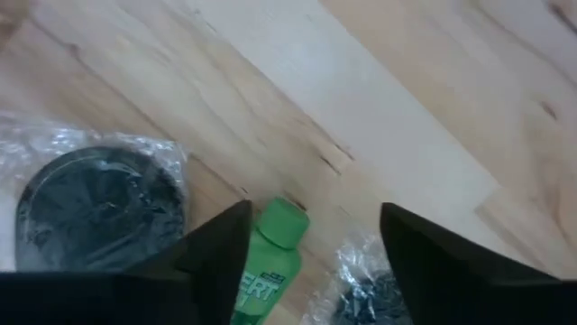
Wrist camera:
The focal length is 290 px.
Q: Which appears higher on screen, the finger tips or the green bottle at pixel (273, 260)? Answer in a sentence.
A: The finger tips are higher in the picture.
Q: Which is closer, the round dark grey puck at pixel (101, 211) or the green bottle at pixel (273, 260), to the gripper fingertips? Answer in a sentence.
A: Out of the round dark grey puck at pixel (101, 211) and the green bottle at pixel (273, 260), the TCP is closer to the green bottle.
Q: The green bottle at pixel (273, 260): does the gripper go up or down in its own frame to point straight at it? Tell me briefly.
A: Move down.
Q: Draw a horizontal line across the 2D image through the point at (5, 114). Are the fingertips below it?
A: Yes.
